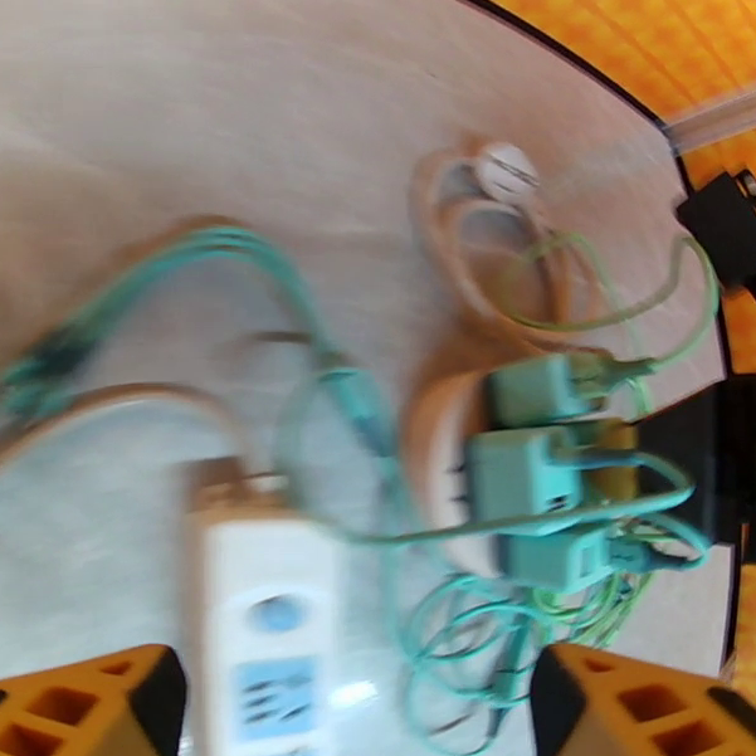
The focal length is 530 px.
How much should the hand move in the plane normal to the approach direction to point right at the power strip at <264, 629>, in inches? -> 1.2in to the left and 2.6in down.
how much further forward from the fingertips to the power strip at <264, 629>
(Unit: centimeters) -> 5.9cm.
